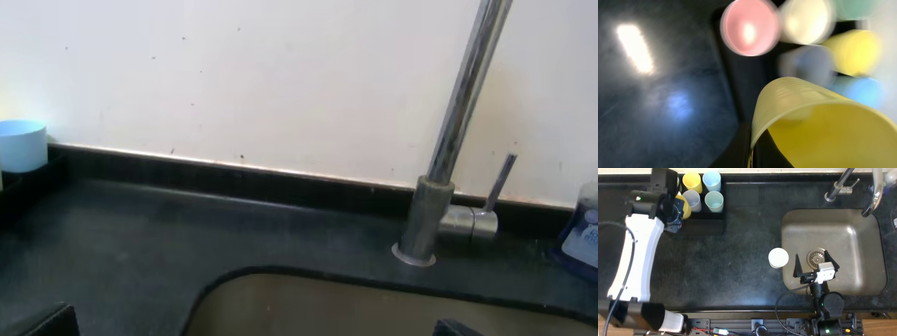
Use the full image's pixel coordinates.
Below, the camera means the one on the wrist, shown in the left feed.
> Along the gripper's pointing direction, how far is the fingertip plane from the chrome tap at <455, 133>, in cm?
26.5cm.
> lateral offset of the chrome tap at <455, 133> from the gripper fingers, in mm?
Right: 185mm.
